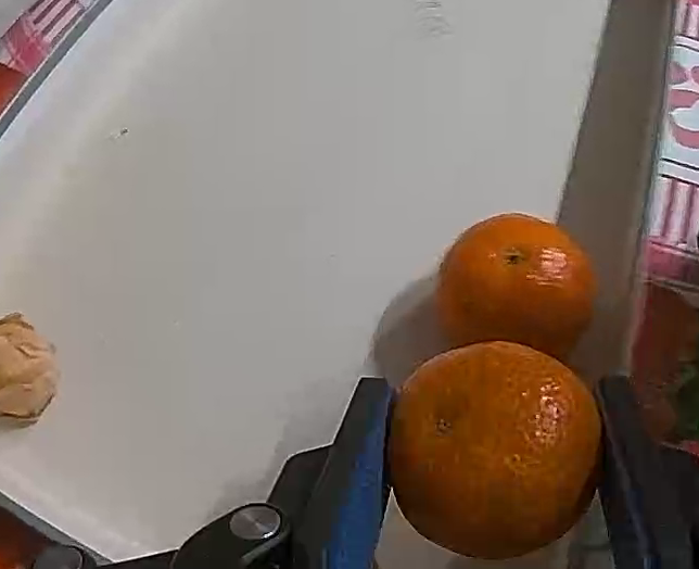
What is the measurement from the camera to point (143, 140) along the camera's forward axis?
0.24 metres

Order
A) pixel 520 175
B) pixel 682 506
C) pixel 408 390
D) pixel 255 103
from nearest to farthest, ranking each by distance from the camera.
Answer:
1. pixel 682 506
2. pixel 408 390
3. pixel 520 175
4. pixel 255 103

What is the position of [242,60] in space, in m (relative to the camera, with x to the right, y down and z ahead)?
(-0.044, -0.085, 0.248)

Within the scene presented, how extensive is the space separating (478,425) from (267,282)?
0.11m

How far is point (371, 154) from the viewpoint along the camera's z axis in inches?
8.45

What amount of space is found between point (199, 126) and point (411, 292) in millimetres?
105

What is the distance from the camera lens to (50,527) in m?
0.14

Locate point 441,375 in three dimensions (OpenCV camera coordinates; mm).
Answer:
(14, 14, 105)

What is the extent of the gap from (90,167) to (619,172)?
18.6 centimetres

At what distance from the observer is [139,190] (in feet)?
0.74

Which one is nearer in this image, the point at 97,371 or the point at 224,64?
the point at 97,371

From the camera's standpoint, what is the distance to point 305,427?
17.5 centimetres

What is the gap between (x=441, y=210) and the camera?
200mm

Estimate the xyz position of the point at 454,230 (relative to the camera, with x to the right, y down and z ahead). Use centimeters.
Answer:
(3.1, -1.6, 19.6)

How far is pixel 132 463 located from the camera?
178 mm

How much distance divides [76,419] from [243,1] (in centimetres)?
18.2

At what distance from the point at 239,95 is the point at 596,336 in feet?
0.50

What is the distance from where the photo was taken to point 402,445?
103 mm

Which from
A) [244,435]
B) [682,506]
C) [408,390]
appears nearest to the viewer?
[682,506]

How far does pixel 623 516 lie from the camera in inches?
3.22

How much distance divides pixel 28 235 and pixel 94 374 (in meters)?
0.07

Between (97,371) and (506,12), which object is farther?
(506,12)

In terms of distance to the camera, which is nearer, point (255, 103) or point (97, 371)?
point (97, 371)
